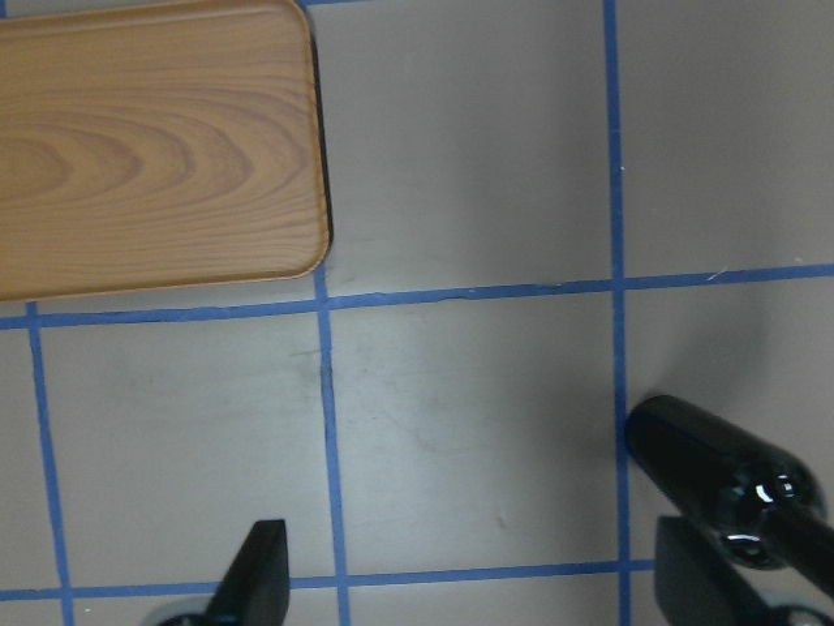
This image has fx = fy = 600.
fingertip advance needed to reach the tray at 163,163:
13.5 inches.
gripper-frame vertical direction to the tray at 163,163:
Up.
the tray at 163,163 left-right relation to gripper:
Left.
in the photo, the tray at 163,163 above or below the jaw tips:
Above.
